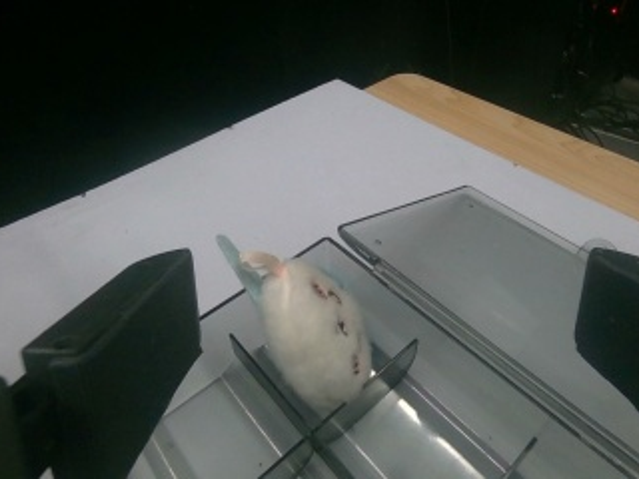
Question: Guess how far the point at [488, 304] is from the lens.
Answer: Around 19.6 centimeters

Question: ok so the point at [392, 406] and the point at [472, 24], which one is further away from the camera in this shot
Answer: The point at [472, 24]

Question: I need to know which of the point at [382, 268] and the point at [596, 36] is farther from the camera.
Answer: The point at [596, 36]

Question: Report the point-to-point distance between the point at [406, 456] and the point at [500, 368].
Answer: Around 5.8 centimeters

